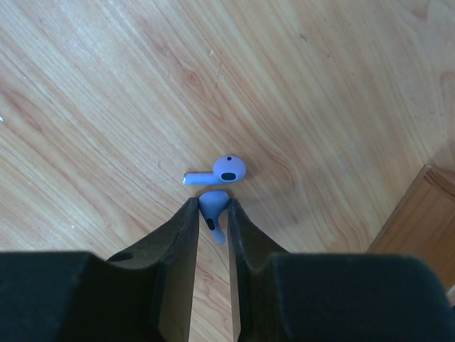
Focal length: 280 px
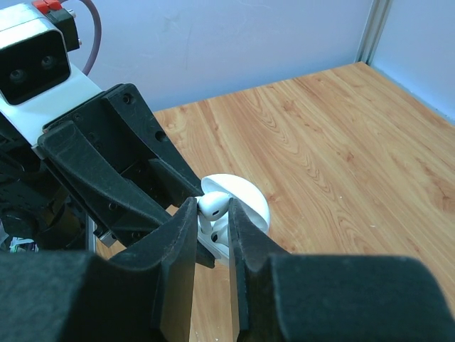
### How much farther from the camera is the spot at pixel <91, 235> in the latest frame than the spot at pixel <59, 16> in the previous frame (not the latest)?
31.5cm

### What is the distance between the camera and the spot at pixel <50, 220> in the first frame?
about 16.2cm

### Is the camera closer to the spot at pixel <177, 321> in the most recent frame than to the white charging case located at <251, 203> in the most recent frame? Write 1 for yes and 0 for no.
1

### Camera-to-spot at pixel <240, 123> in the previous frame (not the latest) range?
about 13.1cm

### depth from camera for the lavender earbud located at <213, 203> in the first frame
about 14.3cm

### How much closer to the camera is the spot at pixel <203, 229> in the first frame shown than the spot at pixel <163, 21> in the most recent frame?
38.2cm

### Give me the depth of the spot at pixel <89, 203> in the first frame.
about 15.6cm

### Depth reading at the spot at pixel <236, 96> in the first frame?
about 12.6cm

